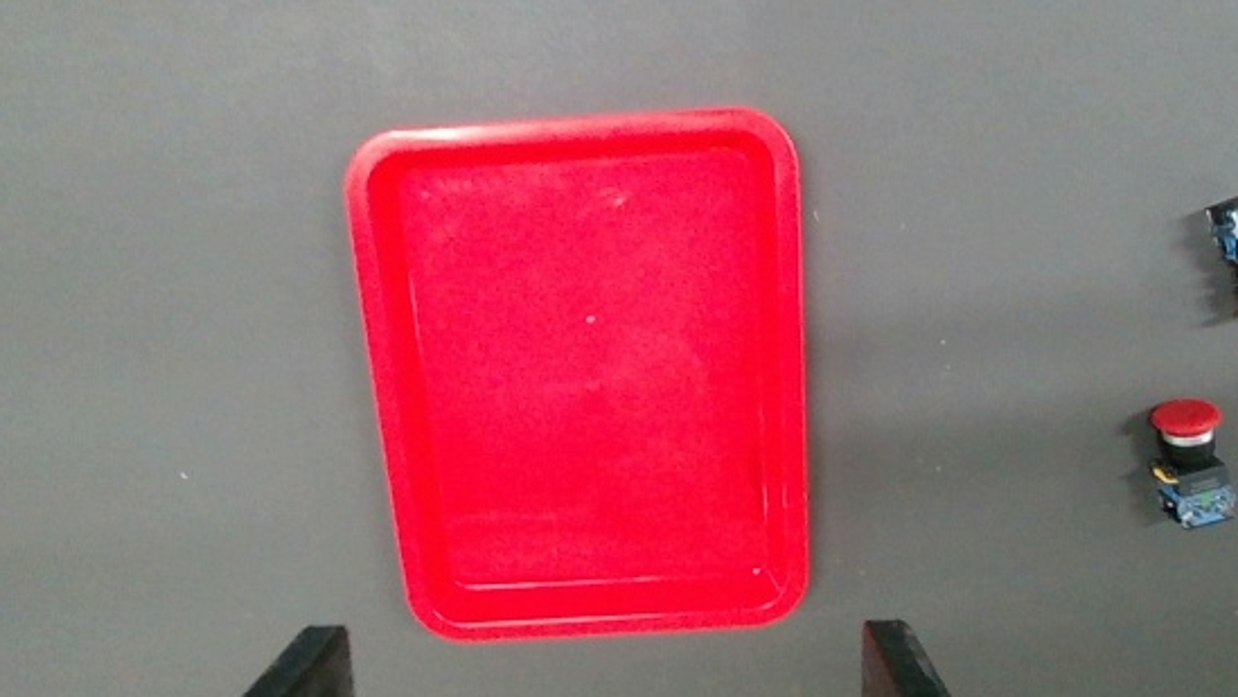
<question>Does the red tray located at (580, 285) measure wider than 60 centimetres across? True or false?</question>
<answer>false</answer>
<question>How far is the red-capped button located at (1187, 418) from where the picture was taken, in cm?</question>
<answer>The camera is 55.0 centimetres from the red-capped button located at (1187, 418).</answer>
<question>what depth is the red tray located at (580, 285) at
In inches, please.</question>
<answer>Its depth is about 21.6 inches.</answer>
